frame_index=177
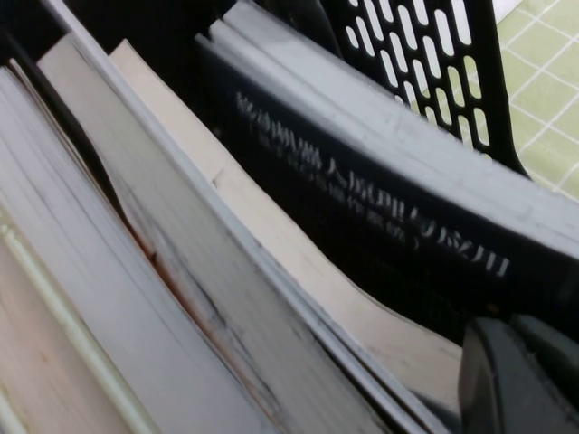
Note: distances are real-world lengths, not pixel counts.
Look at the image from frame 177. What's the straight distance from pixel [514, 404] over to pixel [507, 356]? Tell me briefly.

roughly 15 mm

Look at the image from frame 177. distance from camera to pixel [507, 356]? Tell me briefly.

Roughly 98 mm from the viewpoint.

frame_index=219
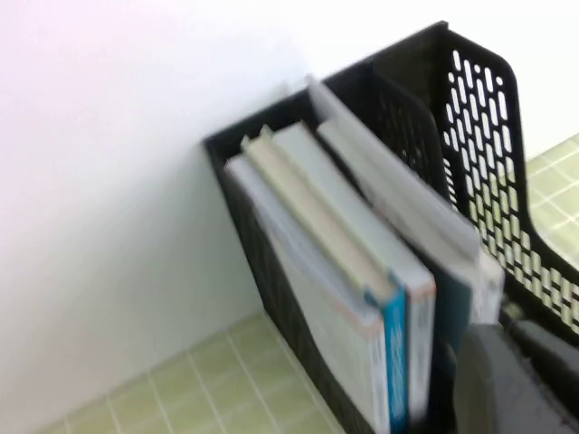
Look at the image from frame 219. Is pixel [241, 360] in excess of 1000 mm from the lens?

No.

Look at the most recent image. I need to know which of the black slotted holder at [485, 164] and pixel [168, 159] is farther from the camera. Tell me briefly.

I'd go with the black slotted holder at [485, 164].

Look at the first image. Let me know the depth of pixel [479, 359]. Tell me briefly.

99 mm or so.

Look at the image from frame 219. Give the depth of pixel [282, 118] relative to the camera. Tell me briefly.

About 499 mm from the camera.

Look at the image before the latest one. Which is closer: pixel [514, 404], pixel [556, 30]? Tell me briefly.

It looks like pixel [514, 404] is nearer.

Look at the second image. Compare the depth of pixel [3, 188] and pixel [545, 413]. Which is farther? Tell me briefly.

Pixel [3, 188].

